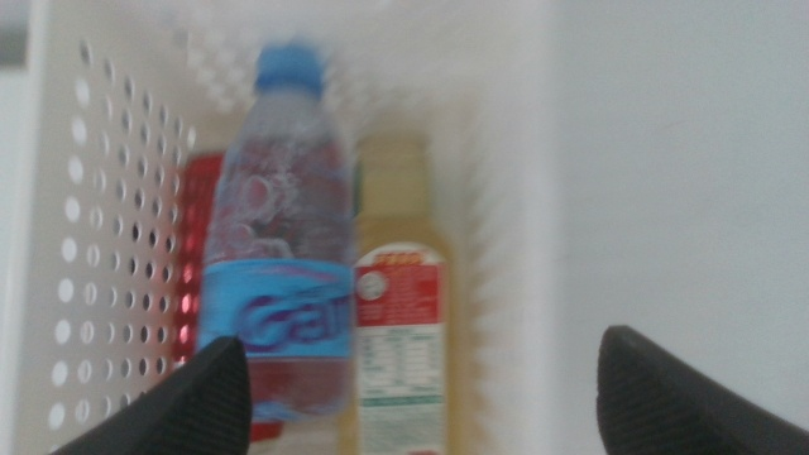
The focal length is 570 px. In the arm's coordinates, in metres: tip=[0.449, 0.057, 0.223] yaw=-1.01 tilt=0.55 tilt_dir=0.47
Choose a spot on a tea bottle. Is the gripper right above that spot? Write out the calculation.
Tea bottle: at (403, 315)
Going straight down, the gripper lands at: (402, 354)
Gap right in the picture ~ 0.001 m
Gap up in the picture ~ 0.017 m
Picture right, in the arm's axes = (cos(yaw), sin(yaw)) = (cos(-1.01), sin(-1.01)) = (0.532, -0.847)
Picture up, in the arm's axes = (-sin(yaw), cos(yaw)) = (0.847, 0.532)
Move = gap right * picture right + gap up * picture up = 0.001 * (0.532, -0.847) + 0.017 * (0.847, 0.532) = (0.015, 0.008) m
Target = tip + move = (0.449, 0.057) + (0.015, 0.008) = (0.464, 0.065) m
Length of the move = sqrt(0.015**2 + 0.008**2) = 0.017 m
Lined up (within 0.02 m)? 0.017 < 0.02, so yes
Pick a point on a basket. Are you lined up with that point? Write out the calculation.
Basket: at (76, 253)
Going straight down, the gripper lands at: (402, 354)
Gap right in the picture ~ -0.124 m
Gap up in the picture ~ 0.044 m
Picture right, in the arm's axes = (cos(yaw), sin(yaw)) = (cos(-1.01), sin(-1.01)) = (0.532, -0.847)
Picture up, in the arm's axes = (-sin(yaw), cos(yaw)) = (0.847, 0.532)
Move = gap right * picture right + gap up * picture up = -0.124 * (0.532, -0.847) + 0.044 * (0.847, 0.532) = (-0.029, 0.128) m
Target = tip + move = (0.449, 0.057) + (-0.029, 0.128) = (0.420, 0.185) m
Length of the move = sqrt((-0.029)**2 + 0.128**2) = 0.131 m
Lined up (within 0.02 m)? 0.131 >= 0.02, so no
